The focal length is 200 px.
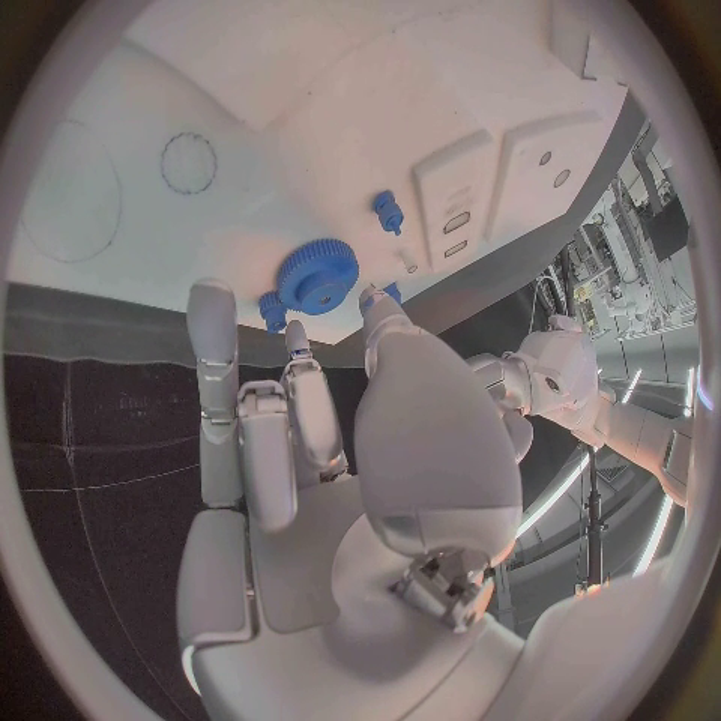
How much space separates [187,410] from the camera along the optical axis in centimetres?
54.7

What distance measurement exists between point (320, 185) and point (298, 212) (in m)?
0.02

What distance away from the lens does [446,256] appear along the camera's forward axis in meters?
0.18

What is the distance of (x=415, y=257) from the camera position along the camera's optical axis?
17.9 centimetres

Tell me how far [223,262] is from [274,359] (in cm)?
19.5

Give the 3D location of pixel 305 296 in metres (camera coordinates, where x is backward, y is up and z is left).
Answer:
(-0.135, 0.034, 0.033)

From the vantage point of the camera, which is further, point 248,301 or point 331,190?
point 248,301

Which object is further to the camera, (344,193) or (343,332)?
(343,332)

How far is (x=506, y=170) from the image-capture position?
0.303 feet

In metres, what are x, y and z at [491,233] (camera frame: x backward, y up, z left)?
(-0.158, 0.099, -0.135)

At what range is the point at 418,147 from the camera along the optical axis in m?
0.08

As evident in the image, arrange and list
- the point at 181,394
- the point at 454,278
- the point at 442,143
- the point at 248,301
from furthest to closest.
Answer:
the point at 181,394, the point at 454,278, the point at 248,301, the point at 442,143

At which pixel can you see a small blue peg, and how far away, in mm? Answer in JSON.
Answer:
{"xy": [391, 211], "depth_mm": 104}

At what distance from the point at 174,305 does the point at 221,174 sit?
3.55 inches

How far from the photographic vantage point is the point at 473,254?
0.20m

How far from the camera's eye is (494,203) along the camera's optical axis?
4.93 inches

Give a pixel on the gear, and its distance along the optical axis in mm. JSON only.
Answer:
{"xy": [316, 274], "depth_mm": 130}

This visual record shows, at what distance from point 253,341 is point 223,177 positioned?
0.17 m

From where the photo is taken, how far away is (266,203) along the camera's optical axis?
85 millimetres
